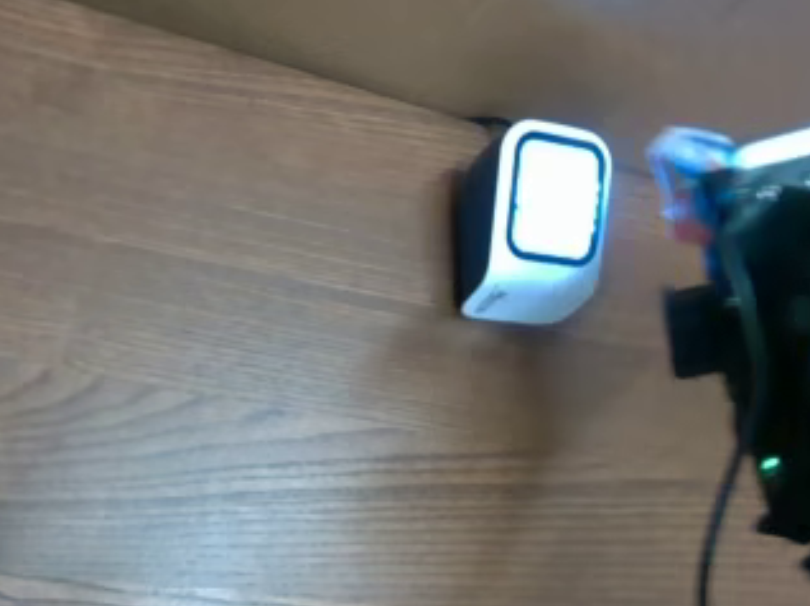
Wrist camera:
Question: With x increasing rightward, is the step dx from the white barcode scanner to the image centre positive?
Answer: no

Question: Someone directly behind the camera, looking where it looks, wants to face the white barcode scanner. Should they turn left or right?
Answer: right

